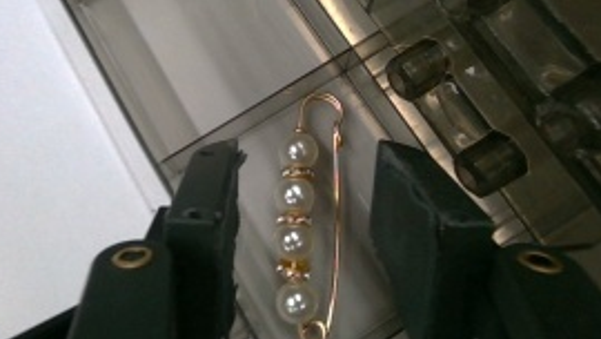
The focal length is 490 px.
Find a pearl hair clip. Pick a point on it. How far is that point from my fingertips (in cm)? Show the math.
Where the fingertips would meet: pixel (295, 171), depth ~ 11.2 cm
Pearl hair clip: pixel (294, 302), depth ~ 13.7 cm
Ahead = object depth - fingertip depth = 13.7 - 11.2 = 2.5 cm
Right of the fingertips ~ 0.2 cm
Down from the fingertips ~ 3.9 cm
Total distance = sqrt(ahead**2 + right**2 + down**2) = sqrt(2.5**2 + 0.2**2 + 3.9**2) = 4.6 cm
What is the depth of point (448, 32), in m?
0.10
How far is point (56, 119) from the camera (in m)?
0.16
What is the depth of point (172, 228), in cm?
7.0
